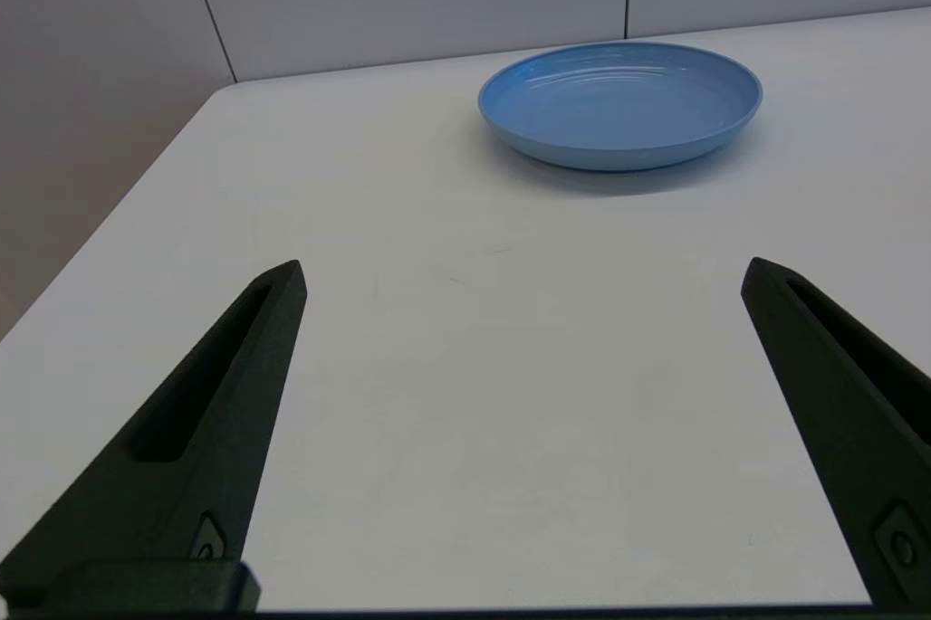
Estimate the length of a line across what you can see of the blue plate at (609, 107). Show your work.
Real span ≈ 19.6 cm
Opposite edges: (479, 106), (758, 106)
Span in pixels = 758 - 479 = 279 px
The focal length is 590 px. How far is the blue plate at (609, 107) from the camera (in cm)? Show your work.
Distance from the camera = focal length × real span / span in pixels = 590 × 19.6 / 279 = 41.4 cm
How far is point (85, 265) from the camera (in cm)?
36.6
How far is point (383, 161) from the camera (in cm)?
43.2
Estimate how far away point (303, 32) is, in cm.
57.1
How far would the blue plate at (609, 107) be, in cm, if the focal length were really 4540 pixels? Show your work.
Distance from the camera = focal length × real span / span in pixels = 4540 × 19.6 / 279 = 318.9 cm
